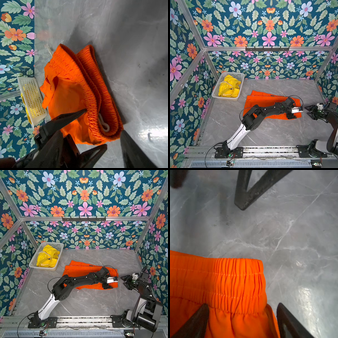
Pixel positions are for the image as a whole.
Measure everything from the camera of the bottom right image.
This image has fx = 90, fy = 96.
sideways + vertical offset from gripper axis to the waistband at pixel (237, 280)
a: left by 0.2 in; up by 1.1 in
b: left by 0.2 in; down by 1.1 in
a
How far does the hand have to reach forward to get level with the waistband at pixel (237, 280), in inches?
0.3 in.
